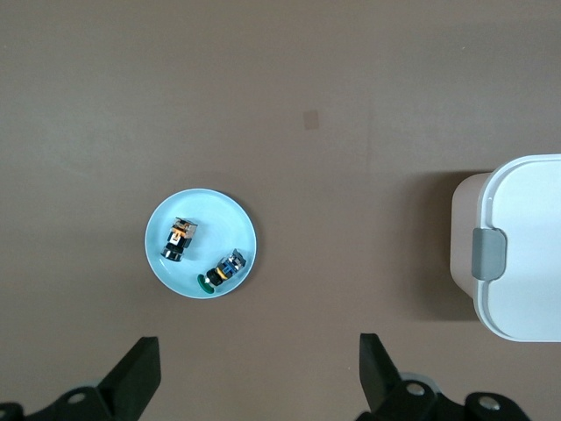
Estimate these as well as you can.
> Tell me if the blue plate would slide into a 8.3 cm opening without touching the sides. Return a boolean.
False
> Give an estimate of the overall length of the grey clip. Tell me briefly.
About 6.5 cm.
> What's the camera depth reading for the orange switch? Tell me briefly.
53.9 cm.
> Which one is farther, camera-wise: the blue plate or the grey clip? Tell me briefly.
The blue plate, by depth.
